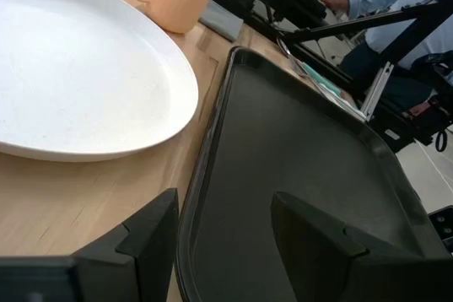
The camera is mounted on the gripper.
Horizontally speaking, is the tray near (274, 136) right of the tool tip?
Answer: Yes.
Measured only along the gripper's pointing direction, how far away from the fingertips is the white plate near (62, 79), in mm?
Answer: 111 millimeters.
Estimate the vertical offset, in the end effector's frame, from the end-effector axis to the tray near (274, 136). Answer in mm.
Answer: 31 millimeters down.
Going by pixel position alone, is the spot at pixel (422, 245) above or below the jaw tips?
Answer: Below.
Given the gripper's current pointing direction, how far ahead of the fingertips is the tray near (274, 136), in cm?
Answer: 19.7 centimeters.
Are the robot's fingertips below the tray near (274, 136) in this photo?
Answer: Yes.
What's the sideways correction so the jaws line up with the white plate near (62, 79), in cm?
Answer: 11.3 centimeters to the left.
